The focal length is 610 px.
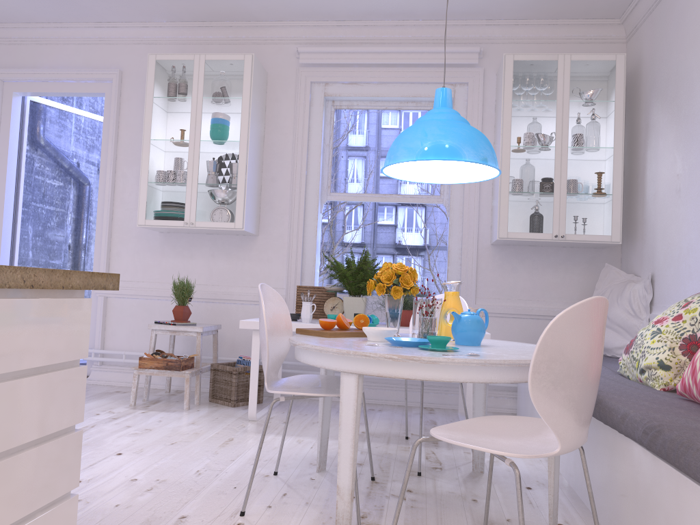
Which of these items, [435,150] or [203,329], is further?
[203,329]

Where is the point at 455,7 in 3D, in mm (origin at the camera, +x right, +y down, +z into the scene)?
(769, -1859, 4415)

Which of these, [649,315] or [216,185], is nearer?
[649,315]

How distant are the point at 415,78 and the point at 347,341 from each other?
2.95m

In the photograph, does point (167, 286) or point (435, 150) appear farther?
point (167, 286)

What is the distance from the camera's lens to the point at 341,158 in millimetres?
4893

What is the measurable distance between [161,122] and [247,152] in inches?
27.4

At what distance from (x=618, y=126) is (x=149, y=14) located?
361 cm

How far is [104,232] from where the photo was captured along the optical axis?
492cm

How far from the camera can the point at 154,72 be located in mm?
4540

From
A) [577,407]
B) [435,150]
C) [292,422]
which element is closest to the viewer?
[577,407]

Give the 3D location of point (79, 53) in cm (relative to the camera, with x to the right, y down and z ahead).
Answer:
(-225, -174, 505)

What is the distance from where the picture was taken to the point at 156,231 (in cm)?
489

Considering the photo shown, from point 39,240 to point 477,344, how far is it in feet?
14.8

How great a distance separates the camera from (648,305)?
12.5 feet

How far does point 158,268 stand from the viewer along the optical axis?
192 inches

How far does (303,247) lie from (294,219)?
23 cm

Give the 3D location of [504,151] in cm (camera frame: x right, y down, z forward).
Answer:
(107, -77, 420)

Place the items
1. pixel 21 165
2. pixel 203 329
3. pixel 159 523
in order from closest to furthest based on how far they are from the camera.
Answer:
1. pixel 159 523
2. pixel 203 329
3. pixel 21 165

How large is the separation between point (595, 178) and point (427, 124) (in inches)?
75.6

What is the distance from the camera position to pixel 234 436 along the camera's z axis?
3342 mm

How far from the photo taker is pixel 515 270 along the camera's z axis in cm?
454

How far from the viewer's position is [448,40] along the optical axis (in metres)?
4.69
